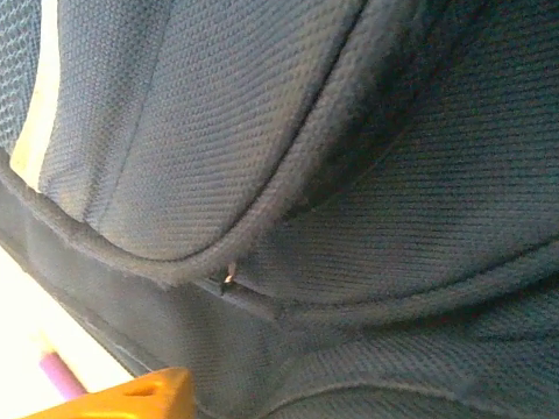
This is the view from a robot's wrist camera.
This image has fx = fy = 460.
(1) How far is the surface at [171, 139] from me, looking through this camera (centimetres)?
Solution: 7.2 centimetres
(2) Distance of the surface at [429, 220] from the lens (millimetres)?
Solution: 74 millimetres
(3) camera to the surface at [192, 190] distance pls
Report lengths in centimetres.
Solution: 7.4 centimetres
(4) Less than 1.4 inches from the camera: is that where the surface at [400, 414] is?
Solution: No
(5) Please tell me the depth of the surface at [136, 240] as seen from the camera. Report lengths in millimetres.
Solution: 85 millimetres
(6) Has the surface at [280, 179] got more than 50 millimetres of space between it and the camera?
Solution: Yes
